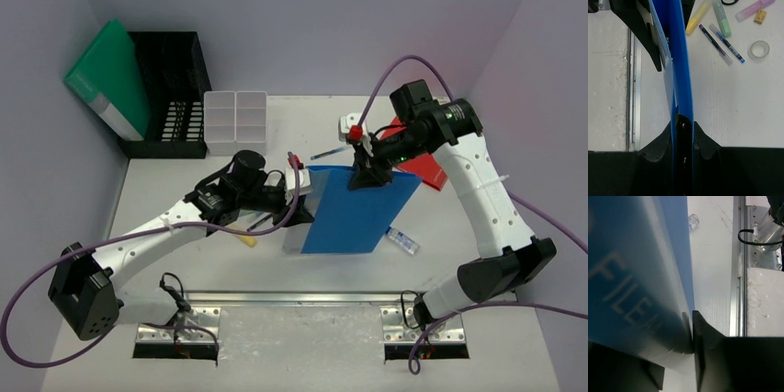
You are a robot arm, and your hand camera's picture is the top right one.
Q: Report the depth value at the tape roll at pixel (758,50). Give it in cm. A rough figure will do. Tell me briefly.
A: The camera is separated from the tape roll at pixel (758,50) by 44 centimetres.
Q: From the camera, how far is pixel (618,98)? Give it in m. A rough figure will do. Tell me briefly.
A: The camera sees pixel (618,98) at a depth of 0.45 metres.
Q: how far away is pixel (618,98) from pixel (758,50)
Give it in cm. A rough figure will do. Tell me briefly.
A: A string stretched from pixel (758,50) to pixel (618,98) would measure 41 centimetres.
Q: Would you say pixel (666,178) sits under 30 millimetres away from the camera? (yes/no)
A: No.
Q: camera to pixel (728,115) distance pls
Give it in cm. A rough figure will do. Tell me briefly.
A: From the viewpoint of this photo, pixel (728,115) is 44 centimetres away.
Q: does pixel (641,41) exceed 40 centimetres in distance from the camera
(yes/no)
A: No.
